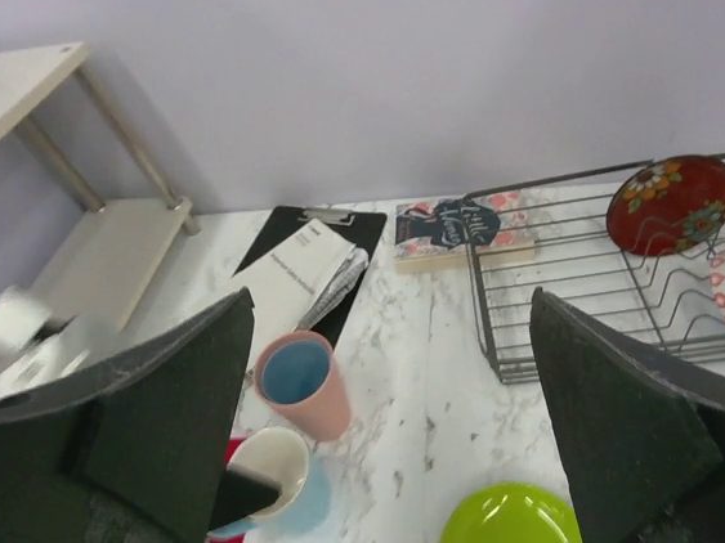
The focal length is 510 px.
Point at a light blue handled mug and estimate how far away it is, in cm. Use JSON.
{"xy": [277, 453], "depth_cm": 50.7}
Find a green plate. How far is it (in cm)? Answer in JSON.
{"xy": [506, 511], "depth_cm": 50.1}
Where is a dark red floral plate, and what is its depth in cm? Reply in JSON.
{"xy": [677, 201], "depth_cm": 62.6}
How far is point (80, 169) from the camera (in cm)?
86.1
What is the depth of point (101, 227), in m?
0.851
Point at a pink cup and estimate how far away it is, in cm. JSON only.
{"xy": [298, 378], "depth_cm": 58.3}
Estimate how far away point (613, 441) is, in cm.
9.3
